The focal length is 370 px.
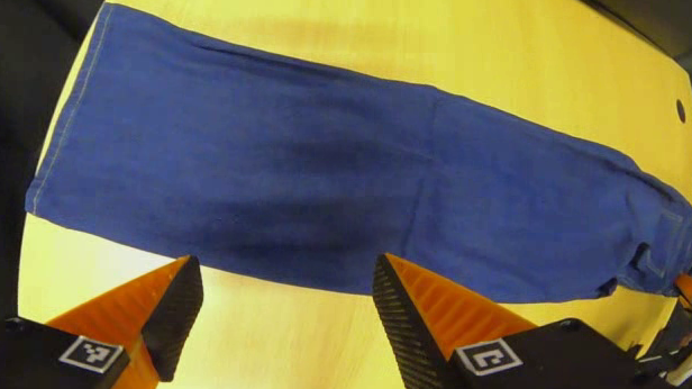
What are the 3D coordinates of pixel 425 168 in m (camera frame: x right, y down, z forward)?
(0.067, -0.023, 0.300)

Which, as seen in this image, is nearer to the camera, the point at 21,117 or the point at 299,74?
the point at 299,74

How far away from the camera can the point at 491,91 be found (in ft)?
1.079

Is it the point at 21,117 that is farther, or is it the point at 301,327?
the point at 21,117

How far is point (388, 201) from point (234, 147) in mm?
131

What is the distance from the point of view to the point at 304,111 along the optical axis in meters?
0.274

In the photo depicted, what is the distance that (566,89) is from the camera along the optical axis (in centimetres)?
36.4

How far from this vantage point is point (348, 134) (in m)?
0.283

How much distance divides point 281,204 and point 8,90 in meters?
0.584

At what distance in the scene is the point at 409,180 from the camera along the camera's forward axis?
0.296 meters

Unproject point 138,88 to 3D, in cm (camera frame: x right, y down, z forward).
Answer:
(-16.3, -9.0, 23.7)

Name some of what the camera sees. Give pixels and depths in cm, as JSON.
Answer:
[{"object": "jeans", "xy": [304, 160], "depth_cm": 27.3}]

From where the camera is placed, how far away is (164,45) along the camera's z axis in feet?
0.789

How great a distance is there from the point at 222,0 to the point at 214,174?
18.0cm

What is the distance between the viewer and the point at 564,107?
0.360 m

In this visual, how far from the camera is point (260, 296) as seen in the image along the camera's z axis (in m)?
0.263

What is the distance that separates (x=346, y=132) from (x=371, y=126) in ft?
0.072

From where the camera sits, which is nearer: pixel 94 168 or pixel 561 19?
pixel 94 168
